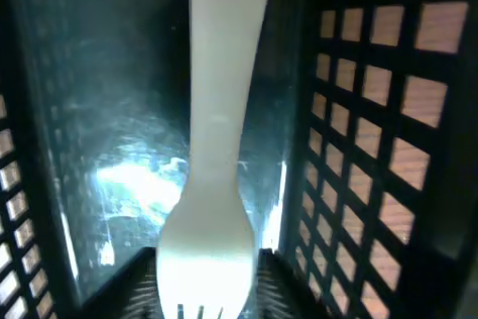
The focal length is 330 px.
Gripper-frame vertical error to the white fork? Tell me briefly.
=> Jog 9 mm up.
